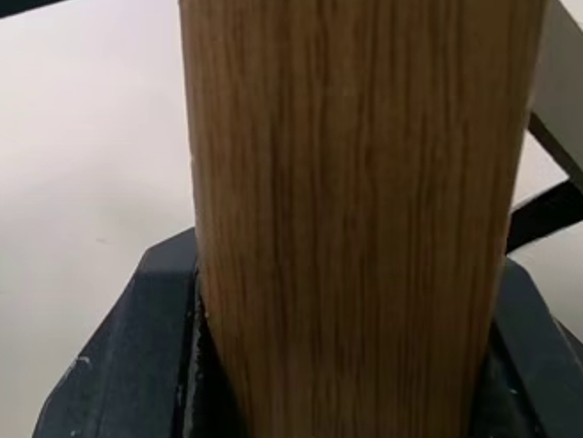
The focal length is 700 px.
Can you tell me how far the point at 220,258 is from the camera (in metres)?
0.063

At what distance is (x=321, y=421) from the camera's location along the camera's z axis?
0.228 ft

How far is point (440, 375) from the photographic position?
0.068 meters

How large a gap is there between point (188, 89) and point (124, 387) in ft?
0.088

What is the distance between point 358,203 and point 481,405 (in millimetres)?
26

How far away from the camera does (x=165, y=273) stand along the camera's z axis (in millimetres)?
76

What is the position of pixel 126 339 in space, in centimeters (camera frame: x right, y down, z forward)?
(-1.6, 1.2, 6.7)

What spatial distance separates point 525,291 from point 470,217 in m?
0.021

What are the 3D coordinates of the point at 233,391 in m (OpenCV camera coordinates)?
(-0.006, 0.017, 0.070)

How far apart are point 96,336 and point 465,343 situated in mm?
35

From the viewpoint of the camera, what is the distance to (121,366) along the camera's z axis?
0.210ft

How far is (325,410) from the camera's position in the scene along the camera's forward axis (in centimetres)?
6.9

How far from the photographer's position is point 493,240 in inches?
2.49

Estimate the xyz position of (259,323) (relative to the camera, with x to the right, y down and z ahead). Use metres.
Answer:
(-0.003, 0.009, 0.064)

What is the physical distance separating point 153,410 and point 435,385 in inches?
1.05

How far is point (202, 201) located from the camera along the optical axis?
2.46 inches

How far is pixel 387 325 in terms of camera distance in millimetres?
64
